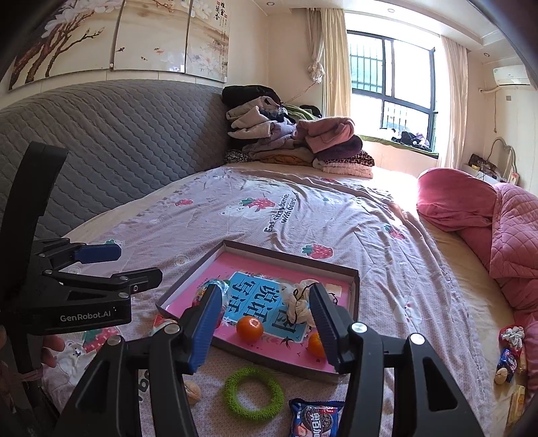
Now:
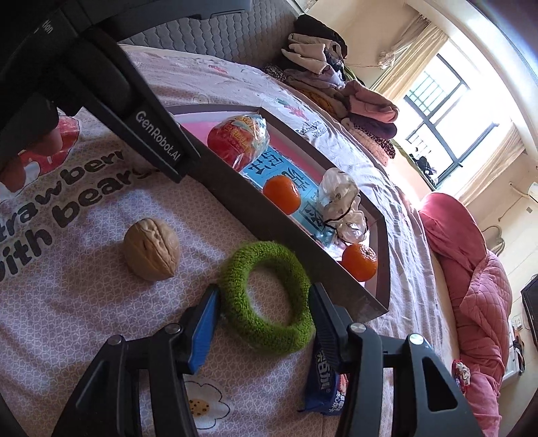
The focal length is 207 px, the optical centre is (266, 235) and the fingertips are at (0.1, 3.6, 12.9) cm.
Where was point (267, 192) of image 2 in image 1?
[239, 333]
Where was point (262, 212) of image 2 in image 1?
[238, 350]
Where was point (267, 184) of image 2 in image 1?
[237, 327]
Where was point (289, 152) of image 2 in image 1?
[260, 266]
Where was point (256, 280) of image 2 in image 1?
[245, 387]
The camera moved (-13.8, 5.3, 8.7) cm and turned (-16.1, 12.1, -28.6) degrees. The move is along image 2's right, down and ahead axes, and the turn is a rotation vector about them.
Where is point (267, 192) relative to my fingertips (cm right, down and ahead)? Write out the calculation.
Same point in image 1: (239, 333)
Lens distortion: too large to triangulate
Depth by eye ≈ 18.4 cm
Right of the camera = (x - centre x) × depth / focal length = (267 - 266) × 18.4 / 207 = 0.1 cm
Down from the camera = (y - centre y) × depth / focal length = (192 - 235) × 18.4 / 207 = -3.8 cm
From the fingertips = (right, down, depth) - fingertips = (0.1, -3.8, 18.4) - (0.1, 3.6, 12.9) = (0.0, -7.4, 5.5) cm
Would the fingertips close on that exact spot? no
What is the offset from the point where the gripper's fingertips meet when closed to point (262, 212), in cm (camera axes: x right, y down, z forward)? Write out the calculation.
Same point in image 1: (238, 350)
Lens distortion: too large to triangulate
Depth by eye ≈ 16.2 cm
Right of the camera = (x - centre x) × depth / focal length = (262 - 266) × 16.2 / 207 = -0.3 cm
Down from the camera = (y - centre y) × depth / focal length = (212 - 235) × 16.2 / 207 = -1.8 cm
From the fingertips = (right, down, depth) - fingertips = (-0.3, -1.8, 16.2) - (0.1, 3.6, 12.9) = (-0.4, -5.4, 3.3) cm
Would the fingertips close on that exact spot? no
